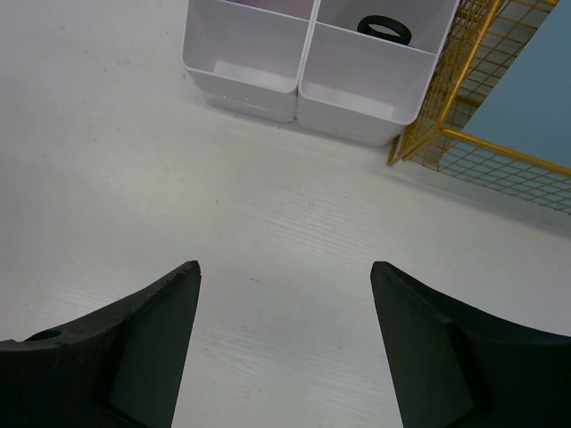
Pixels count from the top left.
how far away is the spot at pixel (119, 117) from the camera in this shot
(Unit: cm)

34.0 cm

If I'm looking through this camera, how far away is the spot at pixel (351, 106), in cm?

34.0 cm

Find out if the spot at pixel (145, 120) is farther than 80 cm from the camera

no

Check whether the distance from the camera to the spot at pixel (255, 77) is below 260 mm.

no

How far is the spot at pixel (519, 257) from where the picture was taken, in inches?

12.9 in

